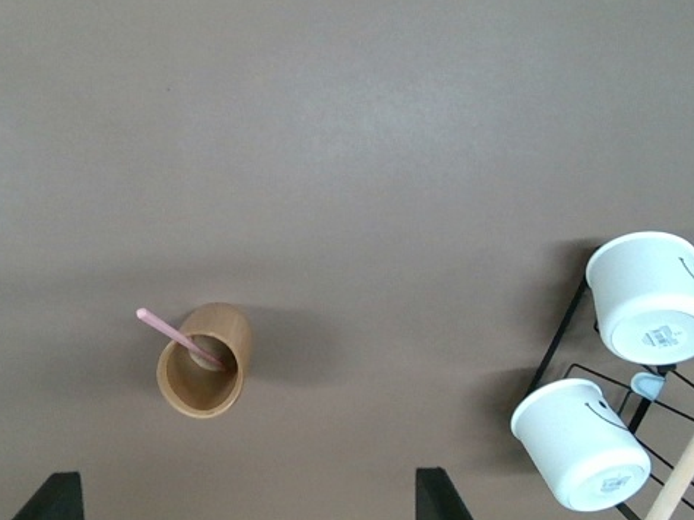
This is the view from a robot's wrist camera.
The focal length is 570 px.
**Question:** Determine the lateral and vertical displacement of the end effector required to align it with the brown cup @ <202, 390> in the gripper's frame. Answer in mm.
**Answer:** You'd move 72 mm to the left and 108 mm down.

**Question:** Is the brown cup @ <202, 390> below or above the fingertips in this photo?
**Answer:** In the photo, the brown cup @ <202, 390> is above the fingertips.

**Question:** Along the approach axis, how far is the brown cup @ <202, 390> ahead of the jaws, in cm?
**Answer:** Approx. 39.5 cm.

